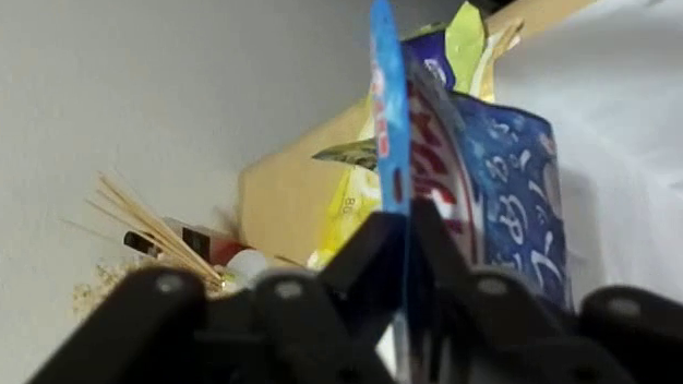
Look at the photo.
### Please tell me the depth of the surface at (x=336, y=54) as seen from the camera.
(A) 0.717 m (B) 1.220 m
(B)

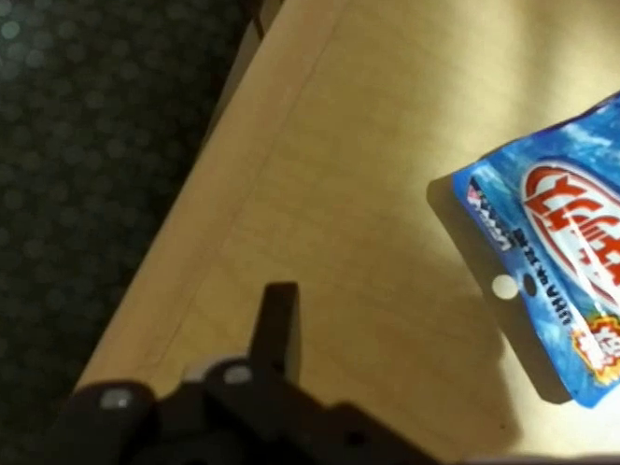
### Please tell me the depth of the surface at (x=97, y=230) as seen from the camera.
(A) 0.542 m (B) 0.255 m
(A)

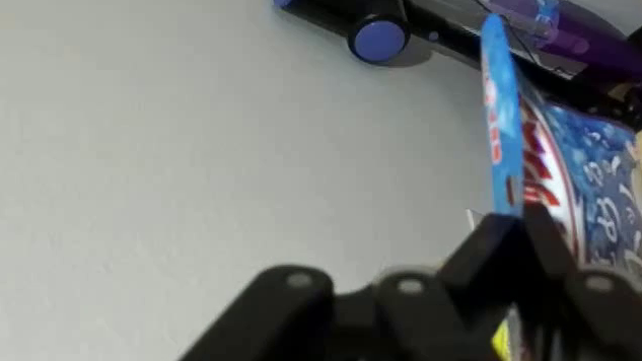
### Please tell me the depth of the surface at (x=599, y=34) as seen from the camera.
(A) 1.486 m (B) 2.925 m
(A)

